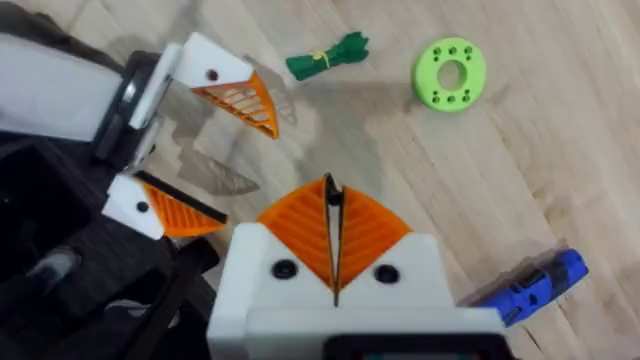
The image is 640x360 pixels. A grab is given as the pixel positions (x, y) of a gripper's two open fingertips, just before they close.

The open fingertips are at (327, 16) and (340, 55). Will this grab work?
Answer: No

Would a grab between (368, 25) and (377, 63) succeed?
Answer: No

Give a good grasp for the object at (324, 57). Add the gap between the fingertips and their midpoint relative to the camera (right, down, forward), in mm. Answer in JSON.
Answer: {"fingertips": [[322, 41], [333, 77]], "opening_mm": 45, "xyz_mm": [4, -142, 452]}

